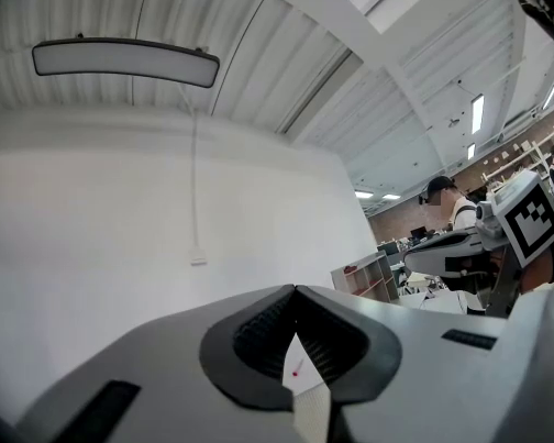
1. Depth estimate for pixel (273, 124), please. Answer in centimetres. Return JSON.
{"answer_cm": 160.8}
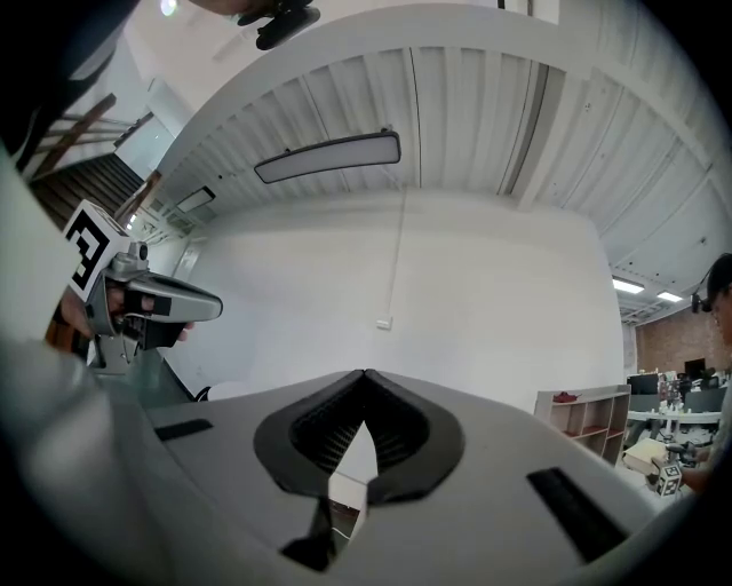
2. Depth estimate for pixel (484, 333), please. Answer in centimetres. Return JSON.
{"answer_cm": 87.2}
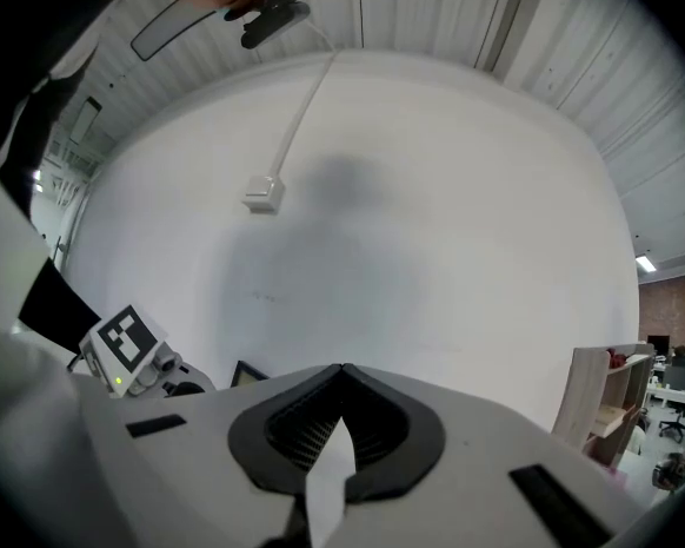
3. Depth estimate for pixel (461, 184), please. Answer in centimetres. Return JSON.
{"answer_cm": 40.3}
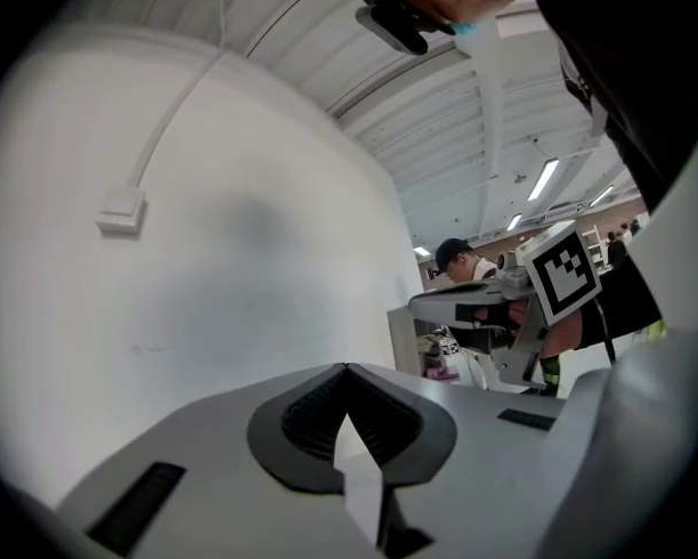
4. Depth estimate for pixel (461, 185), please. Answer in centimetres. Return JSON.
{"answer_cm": 225.9}
